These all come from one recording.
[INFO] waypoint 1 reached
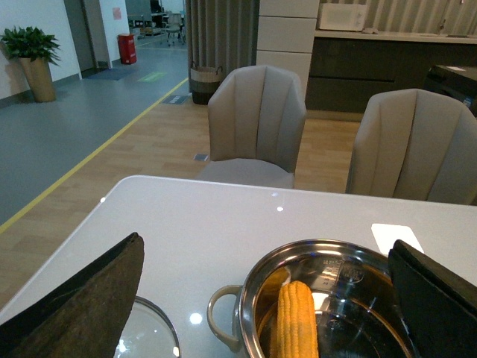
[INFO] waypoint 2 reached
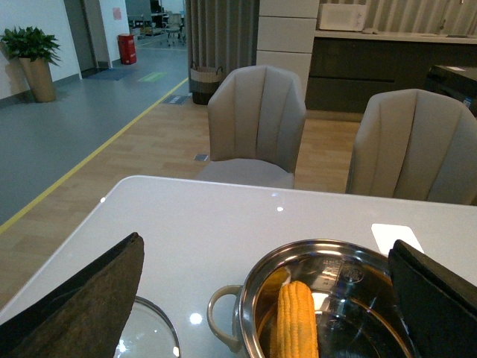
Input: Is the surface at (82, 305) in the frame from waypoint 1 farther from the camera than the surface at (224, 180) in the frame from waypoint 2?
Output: No
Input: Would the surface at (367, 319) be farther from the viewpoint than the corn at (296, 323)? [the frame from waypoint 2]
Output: Yes
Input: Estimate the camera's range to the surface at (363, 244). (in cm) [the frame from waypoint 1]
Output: 63.2cm
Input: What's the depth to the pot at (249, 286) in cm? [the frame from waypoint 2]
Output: 35.1cm
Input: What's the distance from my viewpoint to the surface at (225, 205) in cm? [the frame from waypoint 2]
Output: 74.1cm
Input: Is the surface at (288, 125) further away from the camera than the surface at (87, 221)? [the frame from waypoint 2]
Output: Yes
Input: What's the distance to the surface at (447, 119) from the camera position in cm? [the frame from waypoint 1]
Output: 106.5cm
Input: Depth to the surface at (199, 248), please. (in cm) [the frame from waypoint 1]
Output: 61.4cm
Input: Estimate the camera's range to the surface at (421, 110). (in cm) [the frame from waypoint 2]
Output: 109.8cm
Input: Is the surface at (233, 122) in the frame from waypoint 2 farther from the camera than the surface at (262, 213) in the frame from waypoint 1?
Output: Yes
